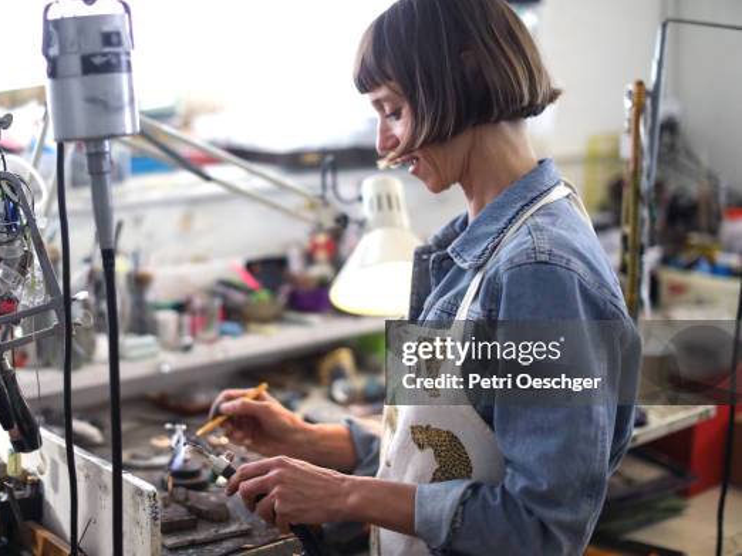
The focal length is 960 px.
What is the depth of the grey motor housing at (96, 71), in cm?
92.1
